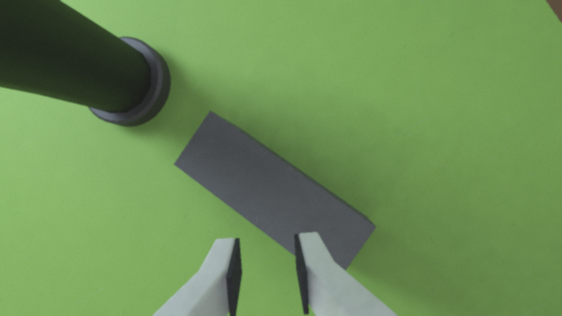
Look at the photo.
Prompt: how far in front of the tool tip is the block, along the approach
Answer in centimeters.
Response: 9.2 centimeters

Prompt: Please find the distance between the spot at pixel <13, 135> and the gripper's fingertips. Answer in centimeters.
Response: 37.2 centimeters

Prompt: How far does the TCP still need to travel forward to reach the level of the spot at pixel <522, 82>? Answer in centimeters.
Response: 14.8 centimeters

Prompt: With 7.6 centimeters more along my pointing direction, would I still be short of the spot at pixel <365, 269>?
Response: yes

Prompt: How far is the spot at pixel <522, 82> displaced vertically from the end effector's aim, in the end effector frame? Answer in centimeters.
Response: 8.6 centimeters up

